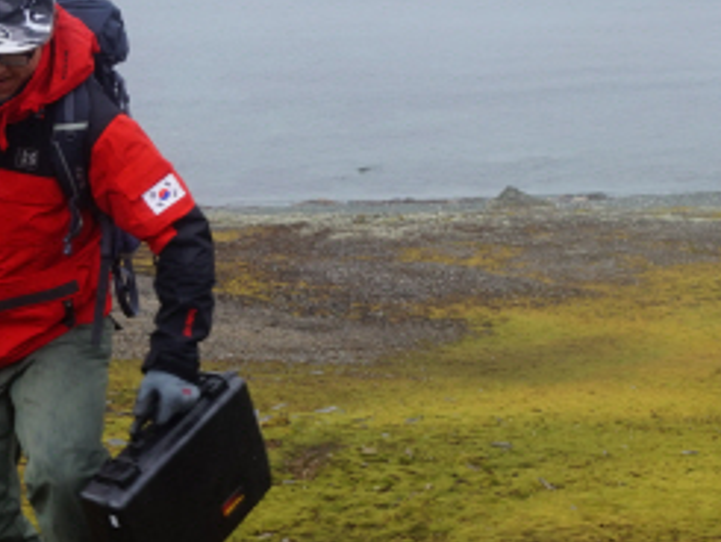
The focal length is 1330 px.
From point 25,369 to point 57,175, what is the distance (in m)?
0.91

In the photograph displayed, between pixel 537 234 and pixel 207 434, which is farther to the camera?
pixel 537 234

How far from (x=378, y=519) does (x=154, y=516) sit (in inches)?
262

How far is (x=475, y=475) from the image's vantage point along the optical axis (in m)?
13.7

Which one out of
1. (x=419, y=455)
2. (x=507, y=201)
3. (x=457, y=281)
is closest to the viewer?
(x=419, y=455)

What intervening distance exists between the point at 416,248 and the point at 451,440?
95.6 ft

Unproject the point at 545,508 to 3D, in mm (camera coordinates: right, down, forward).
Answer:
(1716, 2183, 12246)

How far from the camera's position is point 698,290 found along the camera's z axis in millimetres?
36337

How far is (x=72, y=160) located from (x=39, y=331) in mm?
774

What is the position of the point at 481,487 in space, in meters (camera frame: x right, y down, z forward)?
(1.20, 2.14, 13.21)

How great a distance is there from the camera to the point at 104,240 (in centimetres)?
579

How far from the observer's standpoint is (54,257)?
5757 mm

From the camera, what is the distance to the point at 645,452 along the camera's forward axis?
1504 cm

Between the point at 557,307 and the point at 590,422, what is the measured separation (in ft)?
54.2

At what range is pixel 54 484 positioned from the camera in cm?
579

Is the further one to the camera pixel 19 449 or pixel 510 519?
pixel 510 519

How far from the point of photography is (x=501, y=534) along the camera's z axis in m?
11.3

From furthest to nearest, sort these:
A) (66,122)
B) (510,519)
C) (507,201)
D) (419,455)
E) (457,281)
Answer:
1. (507,201)
2. (457,281)
3. (419,455)
4. (510,519)
5. (66,122)

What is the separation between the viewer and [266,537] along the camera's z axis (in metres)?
11.5

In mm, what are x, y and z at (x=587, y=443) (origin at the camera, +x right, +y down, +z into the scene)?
(2652, 2014, 15440)

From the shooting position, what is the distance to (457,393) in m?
20.1

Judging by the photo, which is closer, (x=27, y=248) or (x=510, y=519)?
(x=27, y=248)

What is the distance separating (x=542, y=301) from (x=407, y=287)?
378cm
